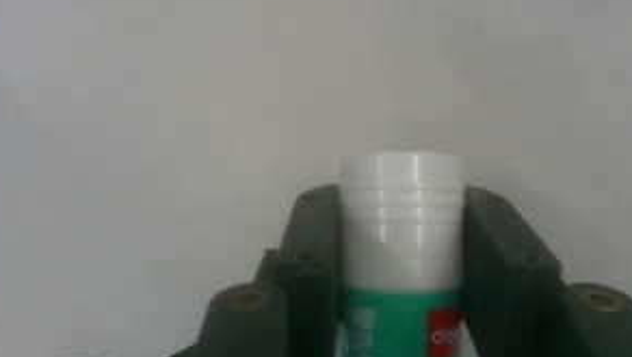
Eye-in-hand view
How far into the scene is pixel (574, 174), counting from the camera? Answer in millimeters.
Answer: It's about 124 mm away.
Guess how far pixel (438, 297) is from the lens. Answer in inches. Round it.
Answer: It's about 3 in away.
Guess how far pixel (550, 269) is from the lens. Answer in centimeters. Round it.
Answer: Estimated at 7 cm.
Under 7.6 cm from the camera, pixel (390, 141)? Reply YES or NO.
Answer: NO.
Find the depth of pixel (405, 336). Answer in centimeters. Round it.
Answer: Approximately 8 cm.
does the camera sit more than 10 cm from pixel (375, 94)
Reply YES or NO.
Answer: YES.
